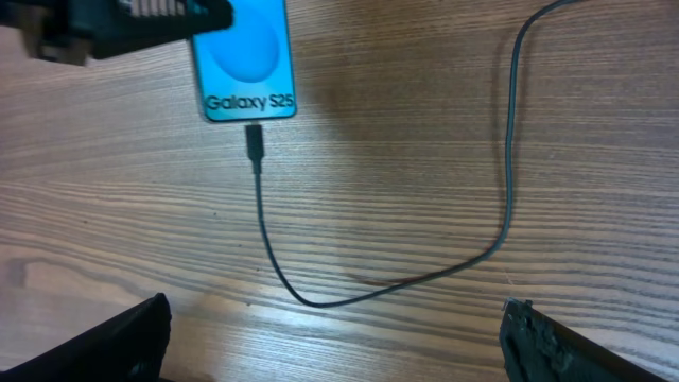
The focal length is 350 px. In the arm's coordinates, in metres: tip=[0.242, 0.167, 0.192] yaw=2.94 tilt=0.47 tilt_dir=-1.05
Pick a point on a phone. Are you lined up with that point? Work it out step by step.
Phone: at (241, 53)
Spot straight below the gripper: (416, 214)
Error right in the image ≈ -0.103 m
Error up in the image ≈ 0.114 m
Image right, in the arm's axes = (cos(yaw), sin(yaw)) = (cos(2.94), sin(2.94)) = (-0.980, 0.200)
Image up, in the arm's axes = (-sin(yaw), cos(yaw)) = (-0.200, -0.980)
Move = error right × image right + error up × image up = -0.103 × (-0.980, 0.200) + 0.114 × (-0.200, -0.980) = (0.078, -0.132) m
Goal = tip + move = (0.242, 0.167) + (0.078, -0.132) = (0.320, 0.035) m
Distance to move = √(0.078² + (-0.132)²) = 0.153 m
Lined up (within 0.02 m)? 0.153 ≥ 0.02, so no
